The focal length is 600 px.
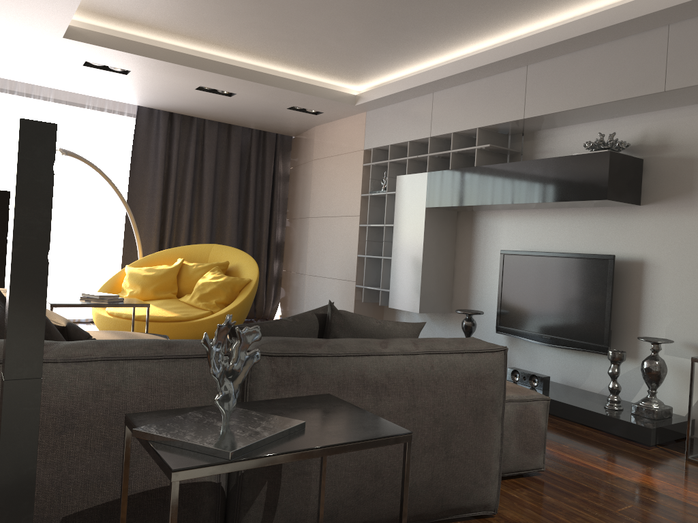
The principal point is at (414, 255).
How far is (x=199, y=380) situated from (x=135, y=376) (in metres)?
0.18

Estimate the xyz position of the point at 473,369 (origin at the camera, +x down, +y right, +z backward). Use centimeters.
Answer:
(44, 22, -231)

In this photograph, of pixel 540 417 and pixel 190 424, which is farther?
pixel 540 417

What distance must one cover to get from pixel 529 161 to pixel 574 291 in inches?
39.6

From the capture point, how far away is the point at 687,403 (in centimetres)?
378

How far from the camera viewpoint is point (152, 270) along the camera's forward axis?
5656 mm

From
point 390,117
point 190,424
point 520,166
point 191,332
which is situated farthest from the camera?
point 390,117

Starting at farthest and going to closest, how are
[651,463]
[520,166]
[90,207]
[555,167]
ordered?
1. [90,207]
2. [520,166]
3. [555,167]
4. [651,463]

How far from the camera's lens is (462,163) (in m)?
5.24

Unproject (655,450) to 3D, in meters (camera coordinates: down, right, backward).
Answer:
(1.11, 1.36, -3.40)

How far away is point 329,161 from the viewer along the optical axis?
22.7 feet

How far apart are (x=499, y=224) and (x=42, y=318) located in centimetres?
417

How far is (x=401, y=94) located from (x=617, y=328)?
2.87 metres

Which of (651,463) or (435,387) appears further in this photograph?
(651,463)

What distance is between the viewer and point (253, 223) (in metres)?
7.84

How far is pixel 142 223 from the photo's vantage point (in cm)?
696

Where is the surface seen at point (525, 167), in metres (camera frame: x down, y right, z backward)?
(-0.65, 0.82, -4.47)

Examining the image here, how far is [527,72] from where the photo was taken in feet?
14.8

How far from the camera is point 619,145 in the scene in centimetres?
401

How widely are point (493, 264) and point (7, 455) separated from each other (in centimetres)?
423

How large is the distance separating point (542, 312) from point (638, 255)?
2.79 feet

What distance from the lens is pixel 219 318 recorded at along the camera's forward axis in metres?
5.14

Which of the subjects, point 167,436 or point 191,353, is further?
point 191,353
